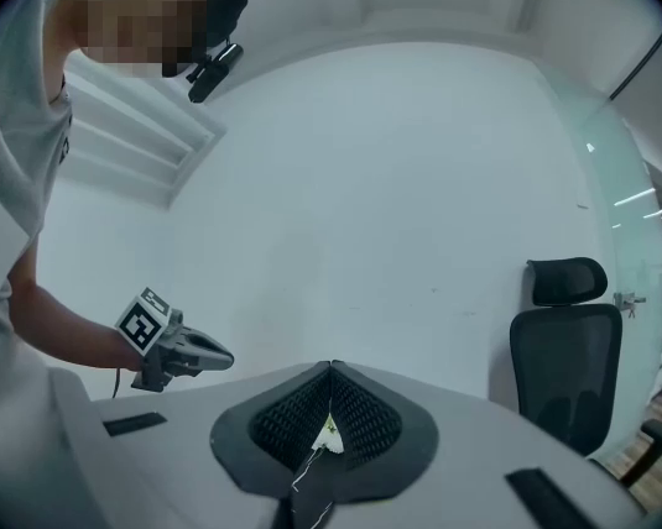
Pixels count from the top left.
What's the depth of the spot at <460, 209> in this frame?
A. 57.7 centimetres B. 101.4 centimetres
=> A. 57.7 centimetres
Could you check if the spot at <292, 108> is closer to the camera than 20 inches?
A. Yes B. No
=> B. No
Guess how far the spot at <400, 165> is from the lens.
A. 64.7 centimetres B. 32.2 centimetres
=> A. 64.7 centimetres
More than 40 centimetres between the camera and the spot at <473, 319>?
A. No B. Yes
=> B. Yes
